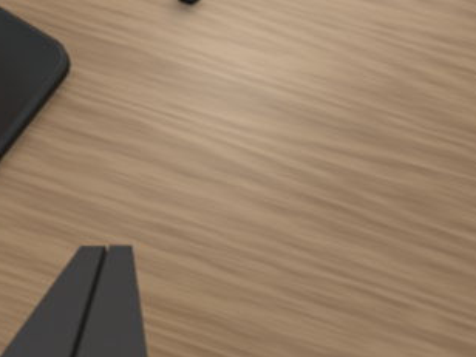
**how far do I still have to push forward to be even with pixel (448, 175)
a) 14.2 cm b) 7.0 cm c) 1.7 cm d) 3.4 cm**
b)

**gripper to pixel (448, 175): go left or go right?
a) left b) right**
b)

